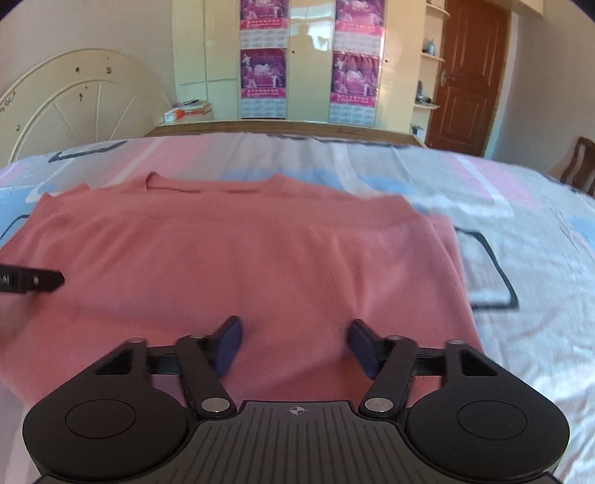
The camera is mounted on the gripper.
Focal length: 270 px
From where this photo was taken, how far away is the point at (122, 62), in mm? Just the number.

1174

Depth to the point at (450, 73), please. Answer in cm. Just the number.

205.3

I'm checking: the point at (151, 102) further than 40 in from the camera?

Yes.

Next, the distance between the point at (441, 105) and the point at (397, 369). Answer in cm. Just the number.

314.6

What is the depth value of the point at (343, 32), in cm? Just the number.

165.8

